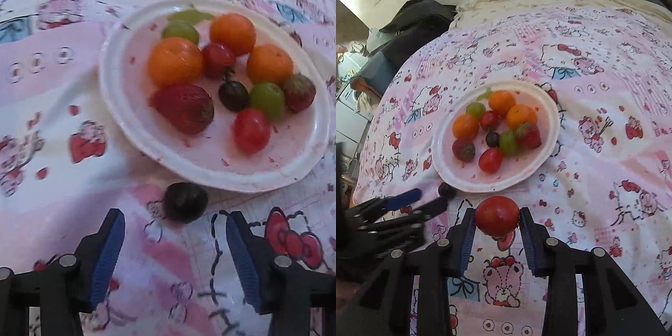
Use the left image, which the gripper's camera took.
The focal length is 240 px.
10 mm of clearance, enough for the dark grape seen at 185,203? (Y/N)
N
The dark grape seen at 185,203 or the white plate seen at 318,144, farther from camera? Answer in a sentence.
The white plate is the more distant one.
